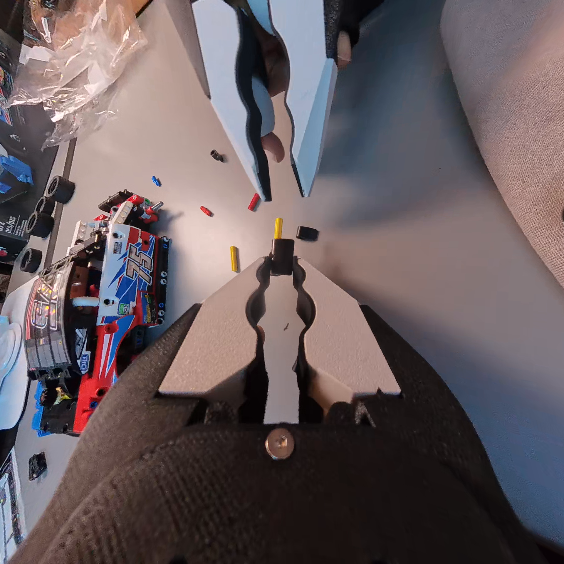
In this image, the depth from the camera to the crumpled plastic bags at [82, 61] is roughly 40 cm.
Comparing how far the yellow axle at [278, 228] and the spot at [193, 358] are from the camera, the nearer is the spot at [193, 358].
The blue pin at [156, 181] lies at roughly 29 cm from the camera.
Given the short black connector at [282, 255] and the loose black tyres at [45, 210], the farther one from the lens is the loose black tyres.
